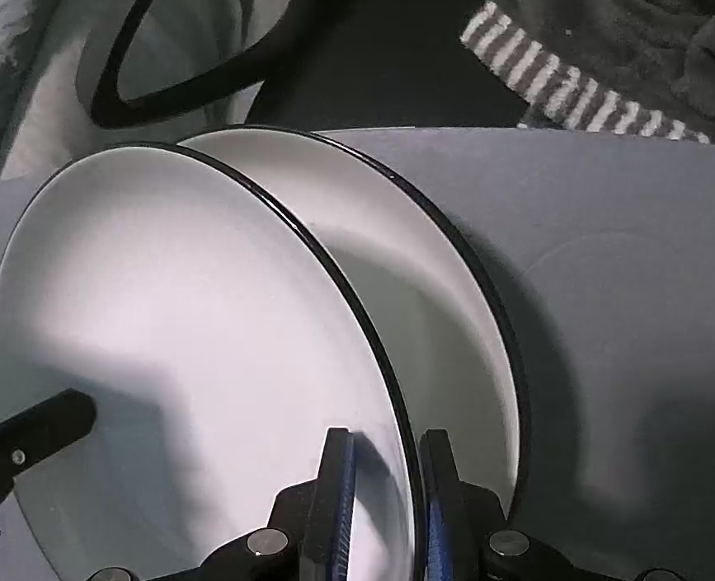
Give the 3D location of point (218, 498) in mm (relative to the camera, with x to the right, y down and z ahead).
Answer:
(-46, 68, 153)

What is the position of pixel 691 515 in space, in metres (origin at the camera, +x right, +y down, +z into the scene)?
(0.109, 0.072, 0.128)

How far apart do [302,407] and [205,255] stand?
0.049 metres

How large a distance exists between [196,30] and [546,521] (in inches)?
39.45

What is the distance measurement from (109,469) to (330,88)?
336mm

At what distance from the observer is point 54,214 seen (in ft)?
0.449

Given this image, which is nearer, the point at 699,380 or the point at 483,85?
the point at 699,380

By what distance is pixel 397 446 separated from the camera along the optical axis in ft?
0.334

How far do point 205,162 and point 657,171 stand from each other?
0.124 metres

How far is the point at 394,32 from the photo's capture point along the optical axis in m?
0.374

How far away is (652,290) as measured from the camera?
0.132 meters

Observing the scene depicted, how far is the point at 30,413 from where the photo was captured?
0.141 m

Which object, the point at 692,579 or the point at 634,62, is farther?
the point at 634,62

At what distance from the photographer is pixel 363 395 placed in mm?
117

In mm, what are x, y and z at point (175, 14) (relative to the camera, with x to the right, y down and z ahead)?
(-339, -512, 799)

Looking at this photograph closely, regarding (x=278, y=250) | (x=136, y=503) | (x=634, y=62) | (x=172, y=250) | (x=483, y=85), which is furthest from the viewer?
(x=483, y=85)

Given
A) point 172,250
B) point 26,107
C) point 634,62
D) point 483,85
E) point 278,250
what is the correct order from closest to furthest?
point 278,250 → point 172,250 → point 634,62 → point 483,85 → point 26,107

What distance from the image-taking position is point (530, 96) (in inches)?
13.10

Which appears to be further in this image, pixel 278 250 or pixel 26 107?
pixel 26 107

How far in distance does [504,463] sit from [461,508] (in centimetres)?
5.6

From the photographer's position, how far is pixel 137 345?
0.158 m

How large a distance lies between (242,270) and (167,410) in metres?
0.063

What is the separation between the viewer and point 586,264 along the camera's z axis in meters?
0.139
